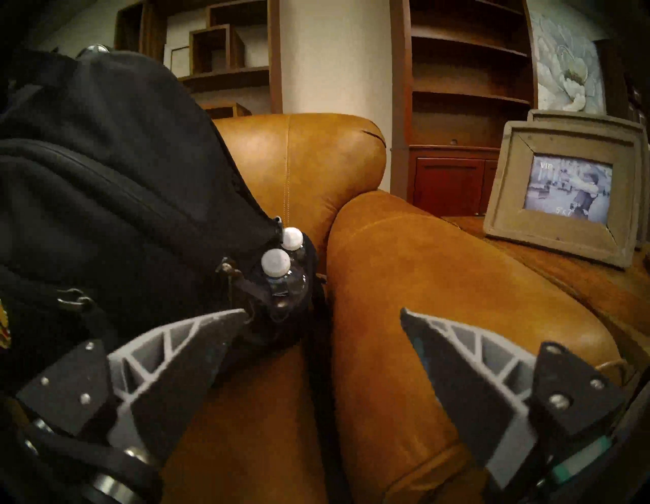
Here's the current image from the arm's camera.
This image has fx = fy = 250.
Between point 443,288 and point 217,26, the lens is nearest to point 443,288.
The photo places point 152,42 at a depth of 1.31 metres.
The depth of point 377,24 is 1.41 metres.
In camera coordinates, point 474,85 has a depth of 1.49 metres.
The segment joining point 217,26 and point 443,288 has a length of 1.78 metres.
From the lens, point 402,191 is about 1.43 metres away.
